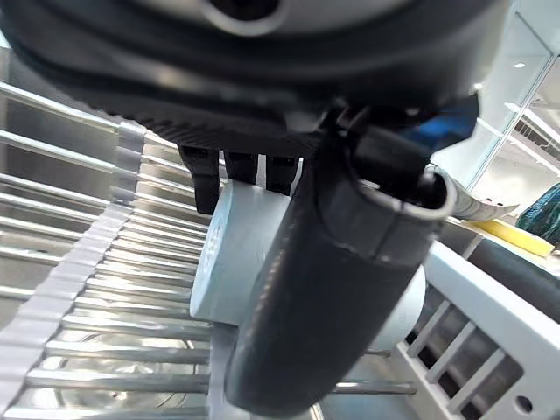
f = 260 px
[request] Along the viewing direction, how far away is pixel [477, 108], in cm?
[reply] 5.6 cm.
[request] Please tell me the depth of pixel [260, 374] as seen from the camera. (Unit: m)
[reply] 0.077 m.
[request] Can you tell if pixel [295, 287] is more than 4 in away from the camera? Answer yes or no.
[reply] No.
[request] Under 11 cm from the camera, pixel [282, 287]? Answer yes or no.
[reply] Yes.
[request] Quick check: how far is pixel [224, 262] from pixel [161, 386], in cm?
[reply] 5.1 cm.
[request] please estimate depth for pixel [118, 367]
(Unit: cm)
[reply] 10.8 cm.
